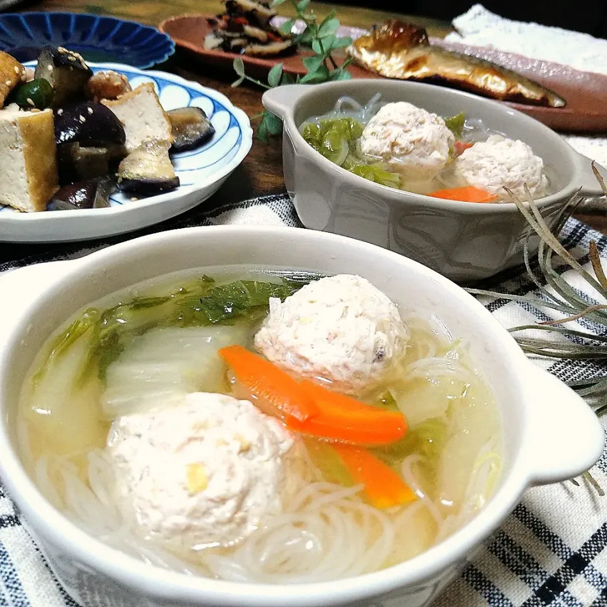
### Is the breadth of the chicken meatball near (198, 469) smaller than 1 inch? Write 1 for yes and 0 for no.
0

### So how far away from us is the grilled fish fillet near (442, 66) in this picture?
20.1 inches.

